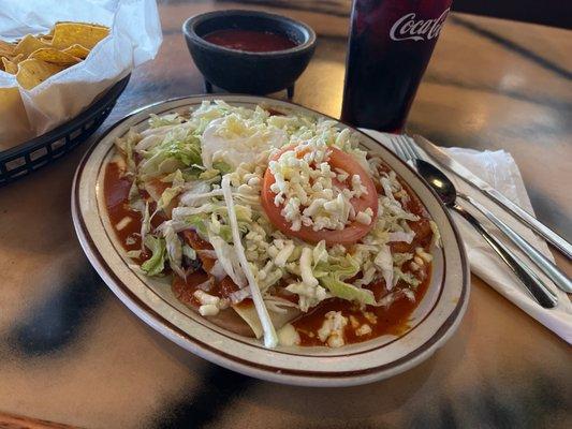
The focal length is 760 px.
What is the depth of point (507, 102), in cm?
83.5
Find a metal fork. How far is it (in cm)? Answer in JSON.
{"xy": [514, 236], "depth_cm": 57.5}
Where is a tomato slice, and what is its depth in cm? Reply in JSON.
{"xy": [324, 234], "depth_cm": 49.9}
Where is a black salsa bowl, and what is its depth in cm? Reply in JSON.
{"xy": [249, 62], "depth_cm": 64.2}
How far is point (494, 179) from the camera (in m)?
0.660
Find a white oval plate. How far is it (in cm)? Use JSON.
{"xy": [249, 350], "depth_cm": 43.7}
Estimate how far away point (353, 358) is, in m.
0.444
